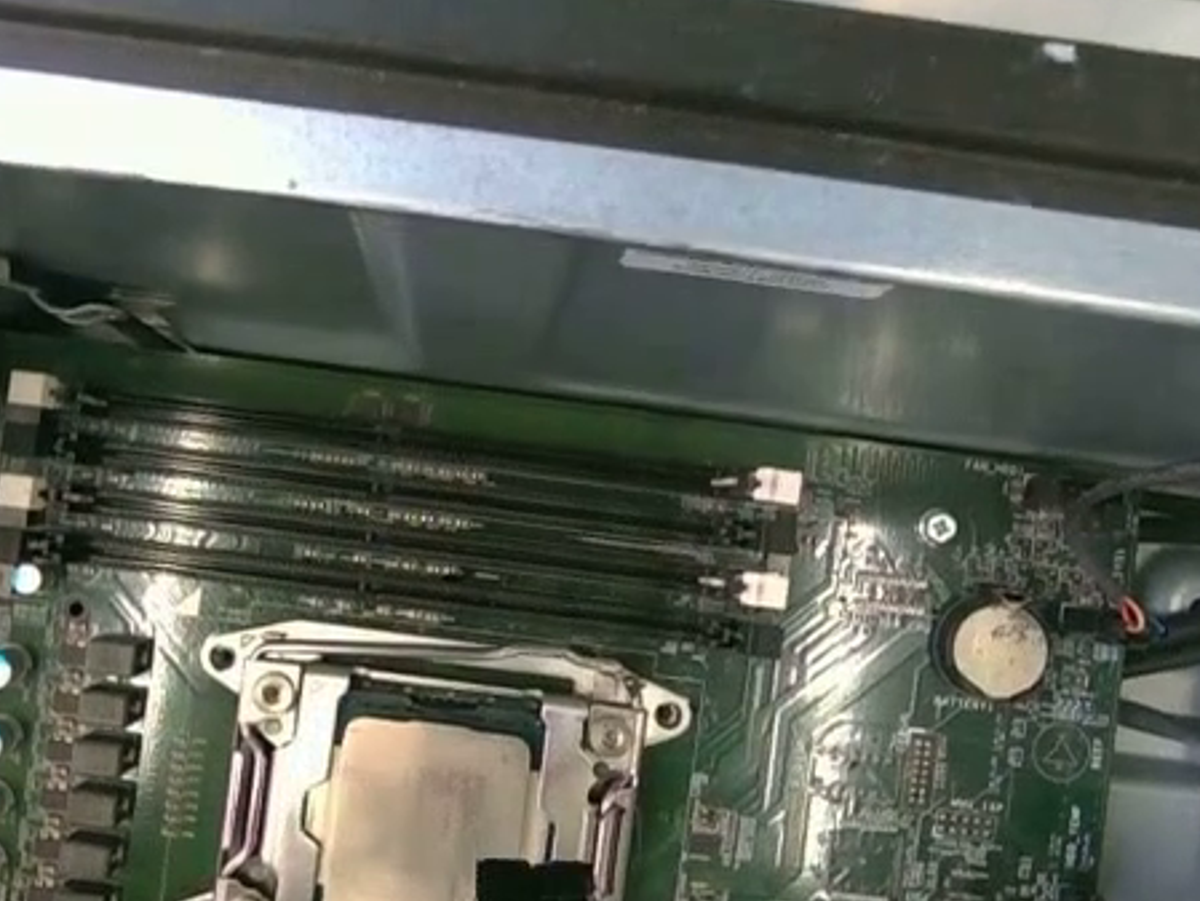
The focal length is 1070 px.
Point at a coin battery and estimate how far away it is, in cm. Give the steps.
Position in the image: (995, 642)
Edges: (937, 623), (1046, 667)
Apparent span = √((1046 - 937)² + (667 - 623)²) = 118 px
Physical span ≈ 2.3 cm
Depth = focal length × physical span / apparent span = 1070 × 2.3 / 118 = 20.9 cm
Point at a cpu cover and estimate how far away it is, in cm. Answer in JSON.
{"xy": [455, 693], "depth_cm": 21.9}
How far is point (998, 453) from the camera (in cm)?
21.8
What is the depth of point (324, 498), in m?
0.221
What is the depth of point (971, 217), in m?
0.075
